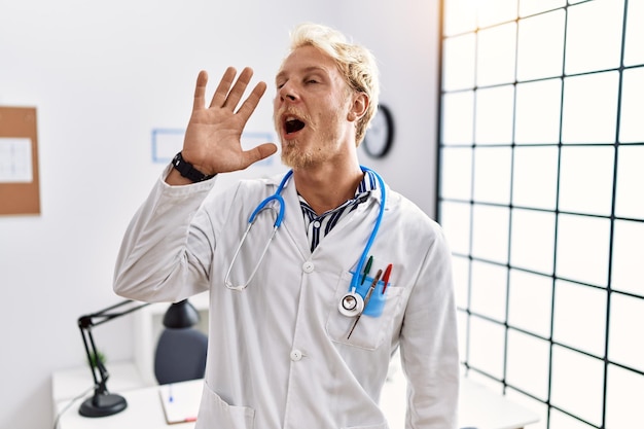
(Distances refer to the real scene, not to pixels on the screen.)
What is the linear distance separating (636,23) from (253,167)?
7.02 feet

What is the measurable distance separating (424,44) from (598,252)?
1403 mm

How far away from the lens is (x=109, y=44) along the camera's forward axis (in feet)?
10.0

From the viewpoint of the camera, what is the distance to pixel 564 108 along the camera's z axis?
2275 millimetres

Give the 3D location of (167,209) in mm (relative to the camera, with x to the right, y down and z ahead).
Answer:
(-298, -10, 1090)

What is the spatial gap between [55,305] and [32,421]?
2.08ft

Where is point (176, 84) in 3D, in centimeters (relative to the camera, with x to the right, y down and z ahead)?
(-83, -74, 322)

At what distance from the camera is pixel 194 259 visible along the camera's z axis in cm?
126

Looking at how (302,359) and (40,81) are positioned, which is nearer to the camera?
(302,359)

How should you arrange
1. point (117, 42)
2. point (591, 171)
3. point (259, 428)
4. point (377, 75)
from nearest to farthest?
point (259, 428) → point (377, 75) → point (591, 171) → point (117, 42)

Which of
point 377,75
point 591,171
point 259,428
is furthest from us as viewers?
point 591,171

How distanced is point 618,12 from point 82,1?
2544 millimetres

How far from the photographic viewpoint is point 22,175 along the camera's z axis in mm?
2932

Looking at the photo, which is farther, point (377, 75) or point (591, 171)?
point (591, 171)

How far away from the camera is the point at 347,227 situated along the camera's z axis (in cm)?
131

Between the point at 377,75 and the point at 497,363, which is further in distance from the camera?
the point at 497,363

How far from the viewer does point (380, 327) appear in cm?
126

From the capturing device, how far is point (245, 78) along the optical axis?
3.91 ft

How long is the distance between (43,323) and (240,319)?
2.21 m

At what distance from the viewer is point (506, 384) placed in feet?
8.50

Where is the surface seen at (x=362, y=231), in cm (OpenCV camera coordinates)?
(9, 4, 132)

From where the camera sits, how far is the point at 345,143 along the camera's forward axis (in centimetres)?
141

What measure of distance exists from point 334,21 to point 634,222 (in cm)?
227
